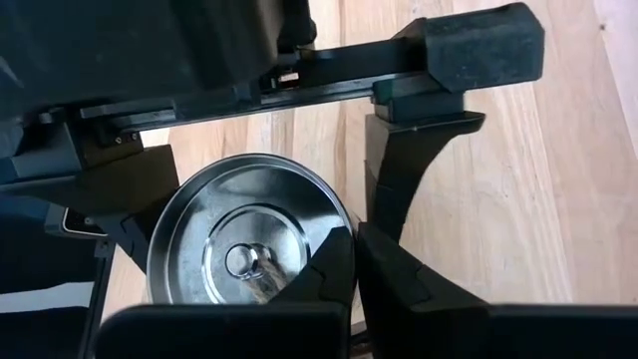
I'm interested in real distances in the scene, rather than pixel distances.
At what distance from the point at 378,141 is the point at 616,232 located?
0.182m

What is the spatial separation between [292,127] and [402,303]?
250 millimetres

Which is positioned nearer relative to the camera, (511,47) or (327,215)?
(511,47)

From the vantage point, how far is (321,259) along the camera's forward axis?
0.076m

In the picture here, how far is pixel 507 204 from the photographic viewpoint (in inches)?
8.60

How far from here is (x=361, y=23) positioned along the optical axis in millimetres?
303

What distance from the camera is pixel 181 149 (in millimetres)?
334

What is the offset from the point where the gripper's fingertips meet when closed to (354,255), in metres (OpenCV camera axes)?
(-0.001, 0.000, -0.026)

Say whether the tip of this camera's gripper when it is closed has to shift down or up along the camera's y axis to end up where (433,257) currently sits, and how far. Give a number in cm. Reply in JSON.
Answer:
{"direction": "down", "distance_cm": 3.4}

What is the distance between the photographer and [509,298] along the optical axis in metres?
0.204

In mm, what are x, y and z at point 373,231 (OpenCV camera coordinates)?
(16, 15, 97)

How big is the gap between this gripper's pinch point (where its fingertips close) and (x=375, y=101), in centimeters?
4.7

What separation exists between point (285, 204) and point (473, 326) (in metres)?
0.093

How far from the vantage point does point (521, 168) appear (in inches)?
8.73

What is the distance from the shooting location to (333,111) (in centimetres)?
28.6

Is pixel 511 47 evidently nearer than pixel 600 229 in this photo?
Yes

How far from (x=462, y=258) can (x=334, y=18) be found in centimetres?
24.7

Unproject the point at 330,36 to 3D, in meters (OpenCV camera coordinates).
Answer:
(0.011, -0.141, 0.311)

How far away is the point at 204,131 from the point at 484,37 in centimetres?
29.4

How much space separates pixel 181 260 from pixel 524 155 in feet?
0.738

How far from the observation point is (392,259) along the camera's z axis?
0.076m

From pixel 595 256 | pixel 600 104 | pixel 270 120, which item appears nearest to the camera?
pixel 595 256

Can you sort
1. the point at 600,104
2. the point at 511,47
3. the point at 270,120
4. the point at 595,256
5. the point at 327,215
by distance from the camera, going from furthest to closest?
1. the point at 270,120
2. the point at 600,104
3. the point at 595,256
4. the point at 327,215
5. the point at 511,47

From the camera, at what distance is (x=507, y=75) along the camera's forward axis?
8.8 cm

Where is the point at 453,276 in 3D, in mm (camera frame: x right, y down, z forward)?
(91, 64, 218)

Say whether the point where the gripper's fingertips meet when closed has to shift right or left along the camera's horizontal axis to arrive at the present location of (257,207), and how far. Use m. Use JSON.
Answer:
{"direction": "left", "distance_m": 0.034}

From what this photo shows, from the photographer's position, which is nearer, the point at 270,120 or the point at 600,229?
the point at 600,229
